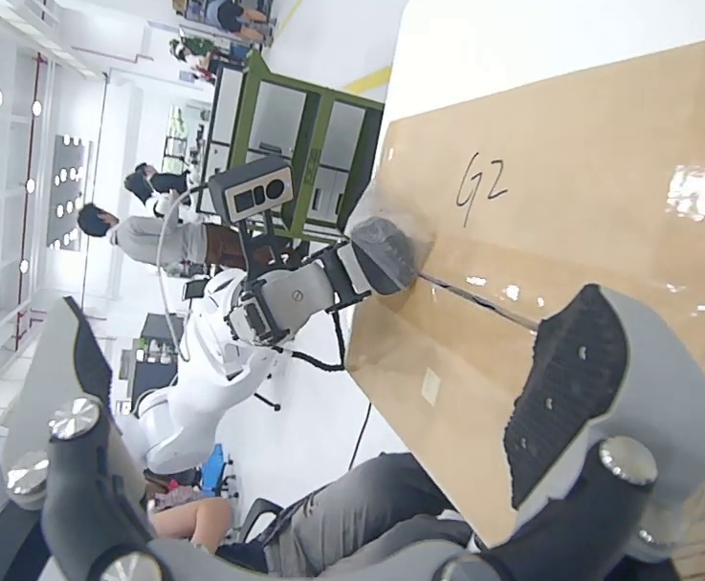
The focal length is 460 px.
In this image, the depth of the spot at pixel (406, 403) is roughly 339 millimetres.
Comparing the spot at pixel (135, 146) and the spot at pixel (567, 75), the smaller distance from the camera belongs to the spot at pixel (567, 75).
The image puts the spot at pixel (358, 280) at a depth of 346 millimetres.
The spot at pixel (453, 288) appears at a camera distance of 292 millimetres.
Out of the spot at pixel (500, 11) and the spot at pixel (304, 413), closest to the camera is the spot at pixel (500, 11).
